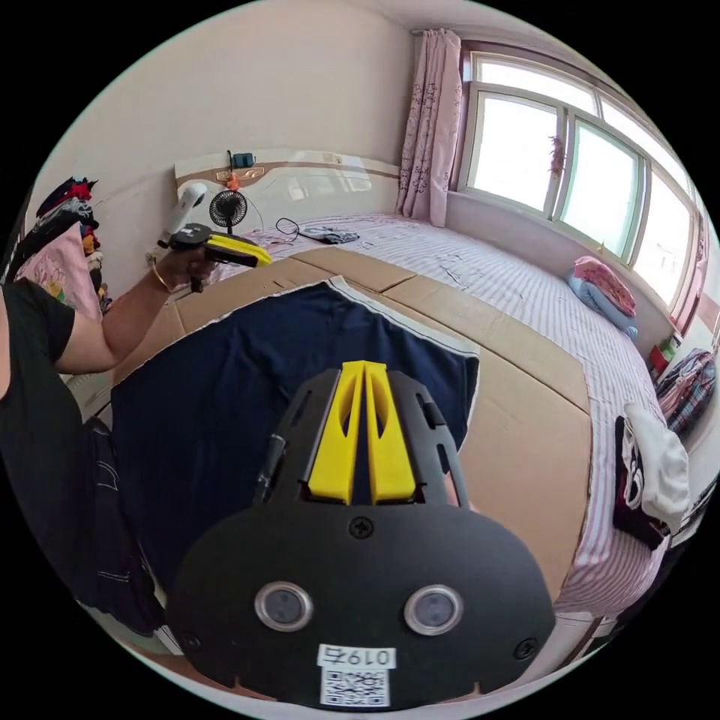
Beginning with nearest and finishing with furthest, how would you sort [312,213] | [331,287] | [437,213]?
[331,287], [312,213], [437,213]

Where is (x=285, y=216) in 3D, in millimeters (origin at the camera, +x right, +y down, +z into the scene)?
(-694, -1333, 1557)

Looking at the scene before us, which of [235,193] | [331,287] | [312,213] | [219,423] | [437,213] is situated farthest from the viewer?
[437,213]

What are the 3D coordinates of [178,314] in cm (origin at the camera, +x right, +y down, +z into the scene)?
(-73.0, -19.7, 63.2)

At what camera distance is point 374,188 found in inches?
80.59

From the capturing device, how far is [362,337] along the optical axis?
0.552 meters

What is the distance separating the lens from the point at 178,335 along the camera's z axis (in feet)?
1.776

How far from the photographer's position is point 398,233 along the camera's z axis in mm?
1708

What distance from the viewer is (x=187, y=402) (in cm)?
37.8

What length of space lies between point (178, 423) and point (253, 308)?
0.434m

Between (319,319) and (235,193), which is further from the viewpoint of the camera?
(235,193)

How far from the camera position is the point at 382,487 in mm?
61

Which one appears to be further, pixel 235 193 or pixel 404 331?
pixel 235 193

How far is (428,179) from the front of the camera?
2008 millimetres

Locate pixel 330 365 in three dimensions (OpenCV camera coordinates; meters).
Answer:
(-0.073, 0.003, 0.477)

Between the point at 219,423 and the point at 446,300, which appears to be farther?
the point at 446,300

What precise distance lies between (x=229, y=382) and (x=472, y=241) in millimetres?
2674

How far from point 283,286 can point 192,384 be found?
53.7 centimetres

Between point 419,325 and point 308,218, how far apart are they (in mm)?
1850

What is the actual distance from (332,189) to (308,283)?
5.637 feet

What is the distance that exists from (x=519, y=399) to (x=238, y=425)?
2.159 feet

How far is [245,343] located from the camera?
0.522 metres

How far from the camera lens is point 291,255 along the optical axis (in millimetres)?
1089
